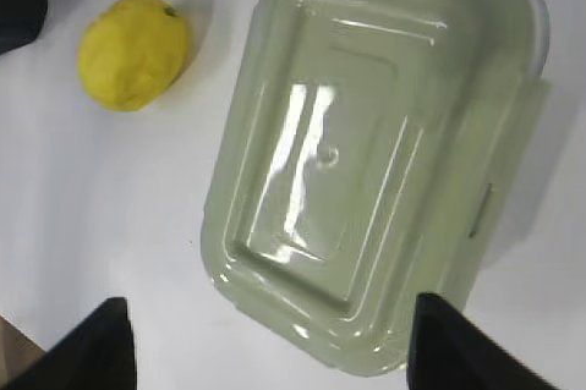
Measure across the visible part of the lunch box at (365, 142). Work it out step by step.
Physical size ≈ 10.7 cm
Endpoints: (235, 92), (505, 197)
Apparent size = √((505 - 235)² + (197 - 92)²) = 290 px
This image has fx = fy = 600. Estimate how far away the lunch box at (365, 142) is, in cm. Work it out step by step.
Distance from the camera = focal length · physical size / apparent size = 600 · 10.7 / 290 = 22.1 cm
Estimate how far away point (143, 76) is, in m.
0.302
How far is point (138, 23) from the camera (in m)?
0.292
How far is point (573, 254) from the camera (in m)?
0.220
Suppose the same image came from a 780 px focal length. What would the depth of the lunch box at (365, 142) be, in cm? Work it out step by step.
Distance from the camera = focal length · physical size / apparent size = 780 · 10.7 / 290 = 28.8 cm
